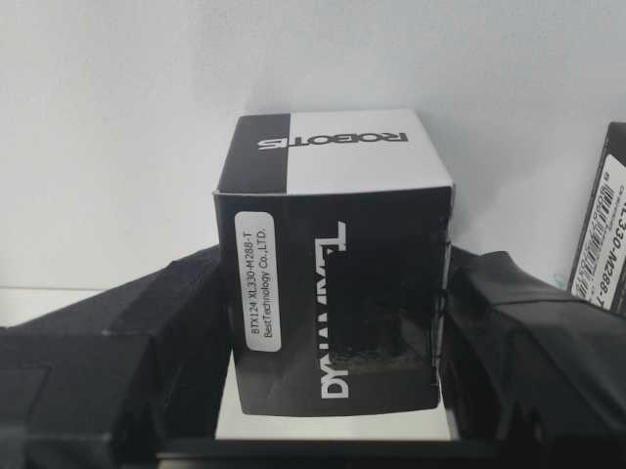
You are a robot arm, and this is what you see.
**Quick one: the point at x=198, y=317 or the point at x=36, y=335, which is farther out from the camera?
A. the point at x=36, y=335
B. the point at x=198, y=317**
B.

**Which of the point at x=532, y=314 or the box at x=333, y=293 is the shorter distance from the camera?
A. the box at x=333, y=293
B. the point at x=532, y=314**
B.

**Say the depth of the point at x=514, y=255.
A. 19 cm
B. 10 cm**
A.

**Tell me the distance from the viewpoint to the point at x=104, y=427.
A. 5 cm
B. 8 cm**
B.

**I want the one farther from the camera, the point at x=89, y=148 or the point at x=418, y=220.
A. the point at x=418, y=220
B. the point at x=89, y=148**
B.

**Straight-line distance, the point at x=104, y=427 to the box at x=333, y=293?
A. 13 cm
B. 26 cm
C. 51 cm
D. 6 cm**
D.

